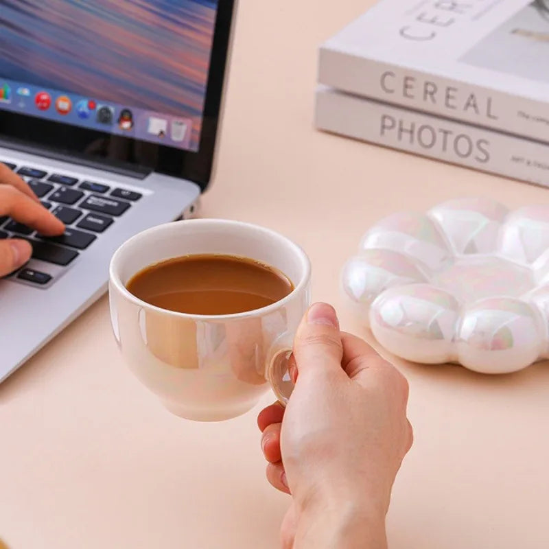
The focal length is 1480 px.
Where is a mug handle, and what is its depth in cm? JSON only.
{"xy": [280, 368], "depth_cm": 64.9}
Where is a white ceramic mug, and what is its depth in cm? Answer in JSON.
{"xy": [208, 342], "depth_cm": 62.9}
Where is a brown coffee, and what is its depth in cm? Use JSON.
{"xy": [211, 284], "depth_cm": 67.2}
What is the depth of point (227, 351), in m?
0.63
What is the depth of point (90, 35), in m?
0.92
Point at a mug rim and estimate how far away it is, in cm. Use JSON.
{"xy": [211, 317], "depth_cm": 62.4}
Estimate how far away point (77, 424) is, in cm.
73.3
